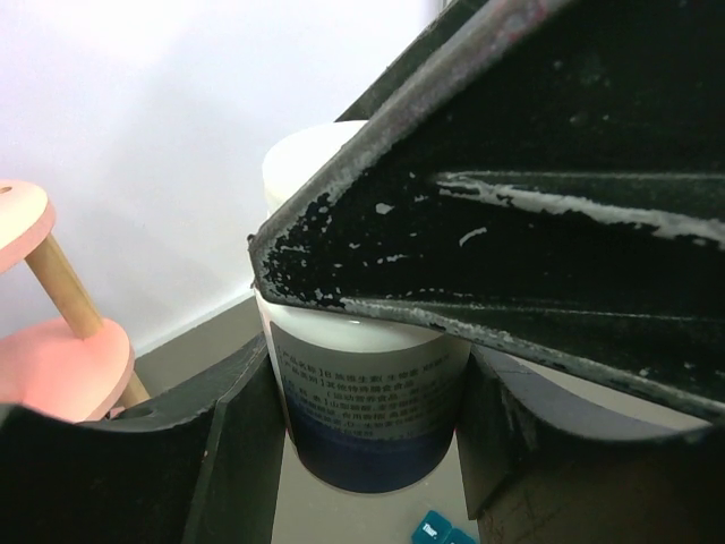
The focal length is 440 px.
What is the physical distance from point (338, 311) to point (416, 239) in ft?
0.07

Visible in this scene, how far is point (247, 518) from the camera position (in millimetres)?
90

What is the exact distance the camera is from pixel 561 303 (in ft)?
0.20

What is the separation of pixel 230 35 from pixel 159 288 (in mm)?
404

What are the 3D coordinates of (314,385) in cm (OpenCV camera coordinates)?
(-1.1, 2.3, 9.2)

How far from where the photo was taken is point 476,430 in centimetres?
10.7

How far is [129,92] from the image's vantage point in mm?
577

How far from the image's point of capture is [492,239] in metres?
0.06

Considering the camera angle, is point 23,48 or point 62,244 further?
point 62,244

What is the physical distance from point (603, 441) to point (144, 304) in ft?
2.55

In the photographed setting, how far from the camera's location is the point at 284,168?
3.10 inches

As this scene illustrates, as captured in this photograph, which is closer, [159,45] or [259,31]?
[159,45]

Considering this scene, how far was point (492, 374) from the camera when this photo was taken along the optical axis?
0.320 ft

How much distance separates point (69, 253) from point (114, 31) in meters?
0.30

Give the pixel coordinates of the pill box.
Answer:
(436,530)

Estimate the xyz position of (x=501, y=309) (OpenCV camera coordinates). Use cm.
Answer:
(2.0, 0.6, 6.6)

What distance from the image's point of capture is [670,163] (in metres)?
0.05

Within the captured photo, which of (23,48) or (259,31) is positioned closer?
(23,48)
